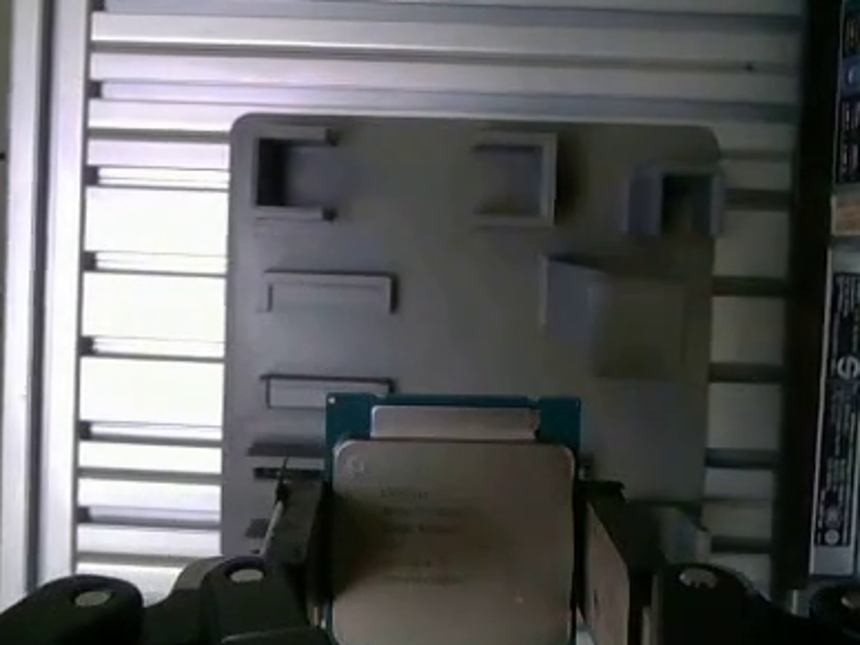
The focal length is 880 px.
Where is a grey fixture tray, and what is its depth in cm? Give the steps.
Location: (468, 180)
Endpoints: (229, 331), (707, 343)
Apparent size = sqrt((707 - 229)^2 + (343 - 331)^2) = 478 px
True size: about 21.5 cm
Depth = focal length * true size / apparent size = 880 * 21.5 / 478 = 39.6 cm
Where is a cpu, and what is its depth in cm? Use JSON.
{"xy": [453, 557], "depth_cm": 15.5}
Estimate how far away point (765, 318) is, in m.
0.396
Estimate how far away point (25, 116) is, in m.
0.403
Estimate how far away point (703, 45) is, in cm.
39.3
